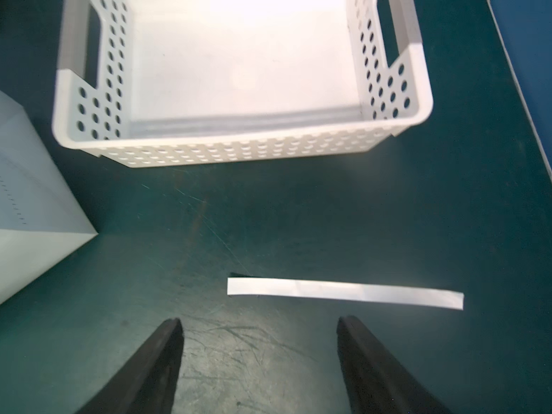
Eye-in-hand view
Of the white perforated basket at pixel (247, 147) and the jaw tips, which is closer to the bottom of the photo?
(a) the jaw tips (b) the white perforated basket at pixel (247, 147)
(a)
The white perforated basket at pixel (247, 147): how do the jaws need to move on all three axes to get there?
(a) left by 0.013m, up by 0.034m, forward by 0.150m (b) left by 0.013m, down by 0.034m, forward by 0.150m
(a)
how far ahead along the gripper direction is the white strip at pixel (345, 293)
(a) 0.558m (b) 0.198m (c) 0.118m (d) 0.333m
(c)
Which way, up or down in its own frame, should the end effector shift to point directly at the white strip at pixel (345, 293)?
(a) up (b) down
(b)
